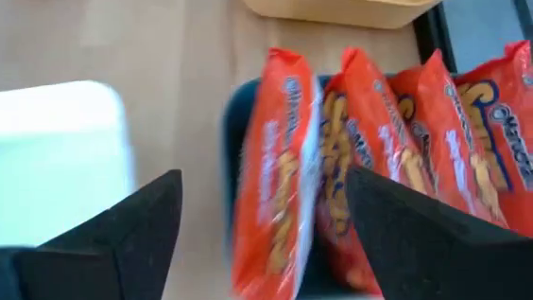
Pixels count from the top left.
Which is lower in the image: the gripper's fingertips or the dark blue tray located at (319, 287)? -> The dark blue tray located at (319, 287) is lower in the image.
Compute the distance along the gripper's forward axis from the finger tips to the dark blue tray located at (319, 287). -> Roughly 6.1 cm.
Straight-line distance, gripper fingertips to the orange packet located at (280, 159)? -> The gap is 3.8 cm.
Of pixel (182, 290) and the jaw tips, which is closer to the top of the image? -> The jaw tips are closer to the top edge than pixel (182, 290).
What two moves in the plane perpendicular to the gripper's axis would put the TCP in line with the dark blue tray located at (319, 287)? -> It's 5.0 cm to the right and 11.4 cm down.
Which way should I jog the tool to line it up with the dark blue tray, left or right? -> Right, that's it.
